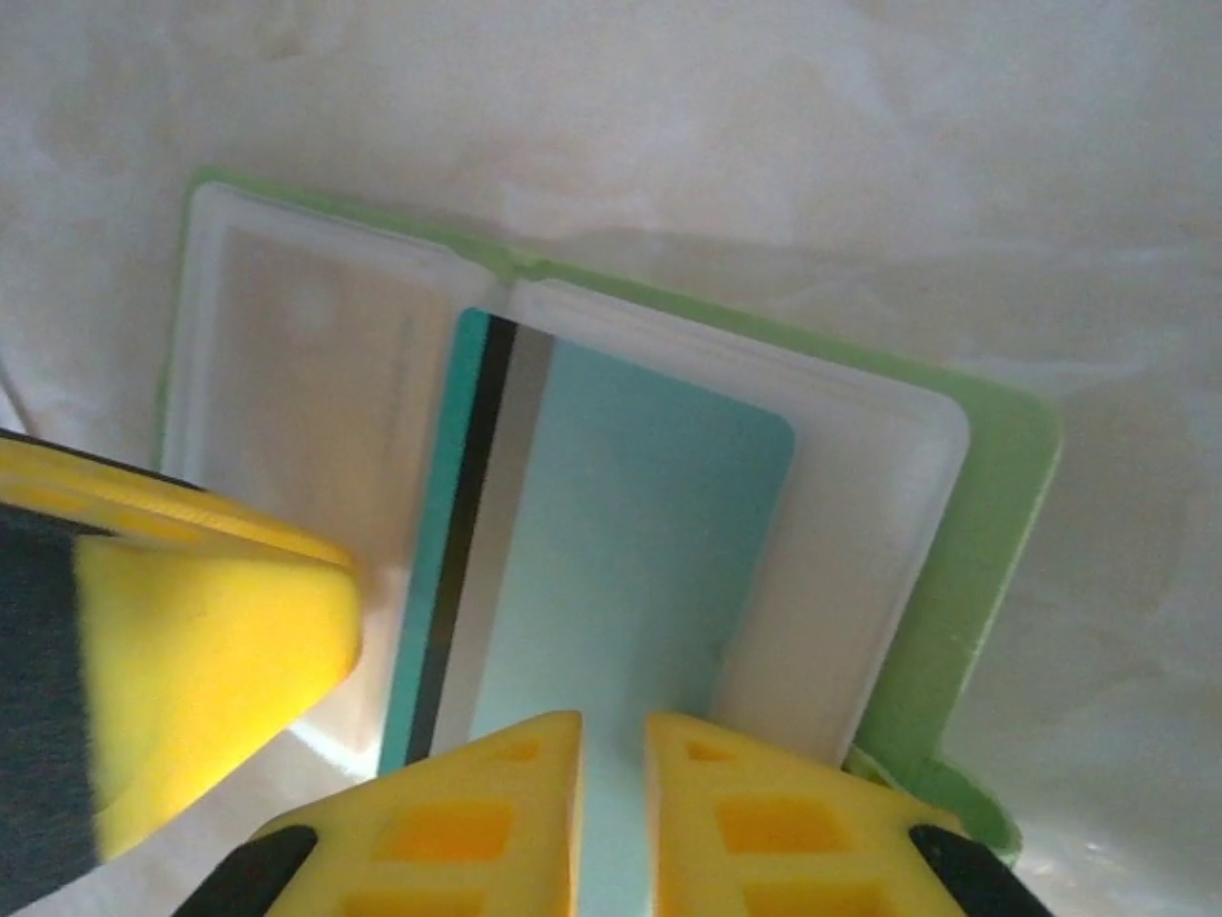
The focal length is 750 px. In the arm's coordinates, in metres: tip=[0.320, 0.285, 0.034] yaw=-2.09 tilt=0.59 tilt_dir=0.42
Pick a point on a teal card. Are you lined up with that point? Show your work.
Teal card: pixel (631, 537)
Spot straight below the gripper: (642, 727)
Gap right in the image ≈ -0.003 m
Gap up in the image ≈ 0.026 m
Image right, in the arm's axes = (cos(yaw), sin(yaw)) = (cos(-2.09), sin(-2.09)) = (-0.496, -0.868)
Image up, in the arm's axes = (-sin(yaw), cos(yaw)) = (0.868, -0.496)
Move = gap right × image right + gap up × image up = -0.003 × (-0.496, -0.868) + 0.026 × (0.868, -0.496) = (0.024, -0.010) m
New position = tip + move = (0.320, 0.285) + (0.024, -0.010) = (0.344, 0.275) m
Distance to move = √(0.024² + (-0.010)²) = 0.026 m
Lined up (within 0.02 m)? 0.026 ≥ 0.02, so no
